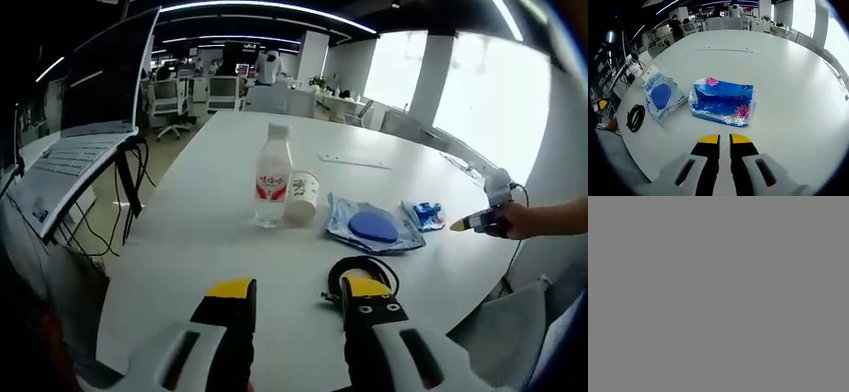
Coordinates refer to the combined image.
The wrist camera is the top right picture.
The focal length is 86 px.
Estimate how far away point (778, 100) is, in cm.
18.1
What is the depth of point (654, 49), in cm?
287.2
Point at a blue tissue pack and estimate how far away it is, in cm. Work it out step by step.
Location: (723, 102)
Opposite edges: (689, 95), (755, 107)
Apparent size = sqrt((755 - 689)^2 + (107 - 95)^2) = 67 px
Physical size ≈ 14.1 cm
Depth = focal length * physical size / apparent size = 86 * 14.1 / 67 = 18.1 cm
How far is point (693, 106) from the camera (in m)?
0.181
